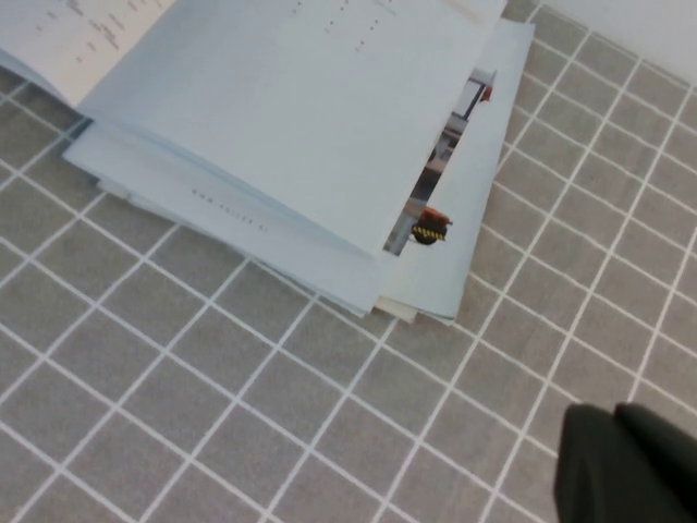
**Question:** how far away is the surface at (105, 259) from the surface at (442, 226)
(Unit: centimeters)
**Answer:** 20.9 cm.

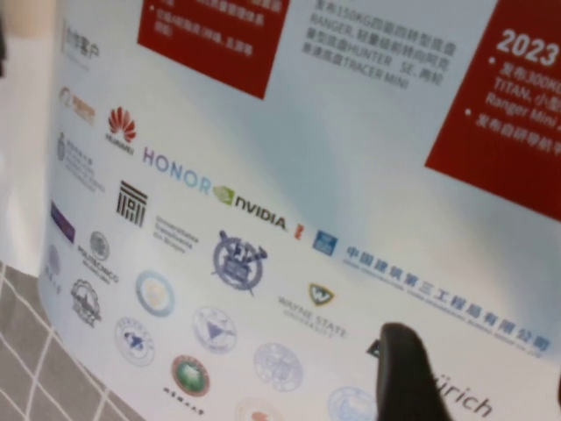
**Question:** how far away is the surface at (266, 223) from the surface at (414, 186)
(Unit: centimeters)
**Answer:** 4.3 cm.

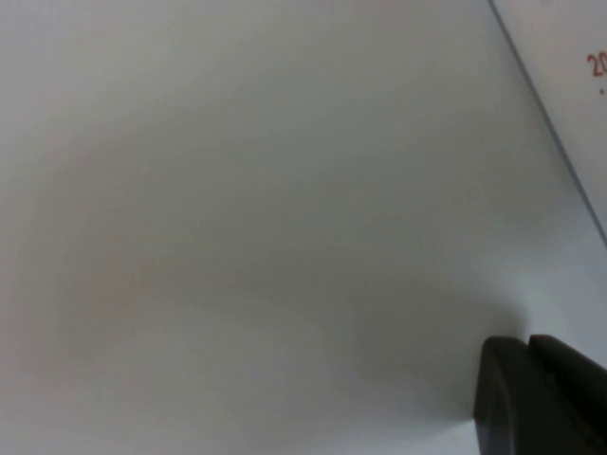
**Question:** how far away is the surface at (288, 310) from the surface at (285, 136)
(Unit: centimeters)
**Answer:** 3.6 cm.

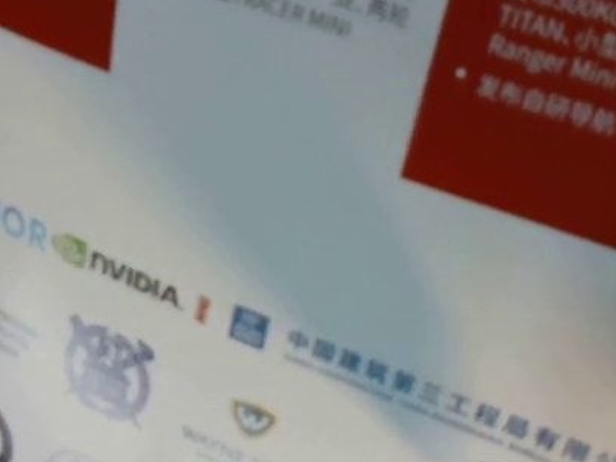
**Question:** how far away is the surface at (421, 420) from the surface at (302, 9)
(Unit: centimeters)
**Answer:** 5.8 cm.

